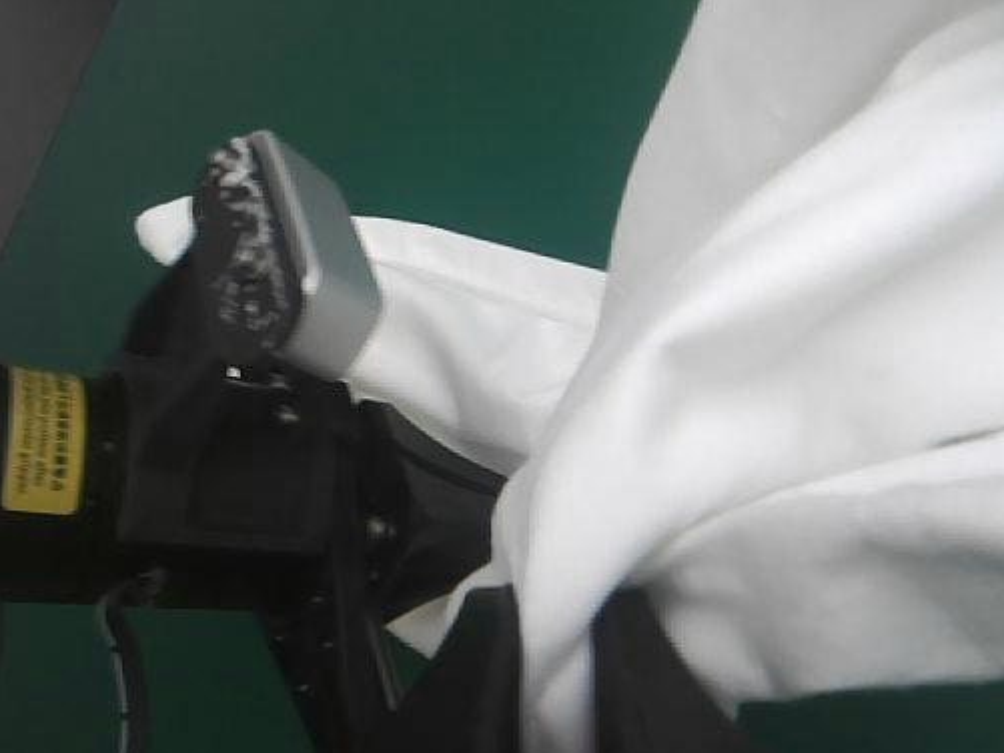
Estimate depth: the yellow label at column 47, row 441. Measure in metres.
0.221
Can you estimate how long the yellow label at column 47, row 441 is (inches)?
1.3
